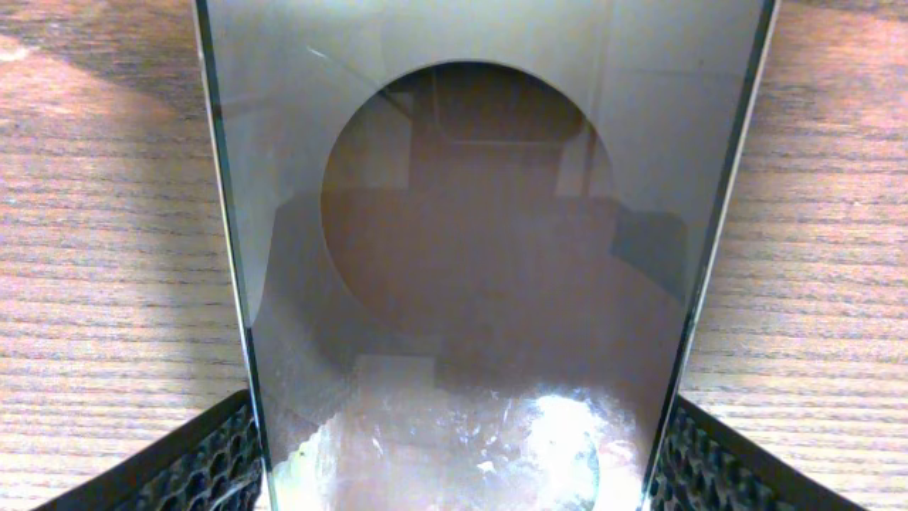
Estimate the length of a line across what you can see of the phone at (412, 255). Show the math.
Real size ≈ 8.7 cm
Opposite edges: (230, 255), (712, 255)
Size in pixels = 712 - 230 = 482 px
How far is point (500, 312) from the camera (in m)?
0.085
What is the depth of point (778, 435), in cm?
9.8
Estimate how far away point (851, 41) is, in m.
0.070
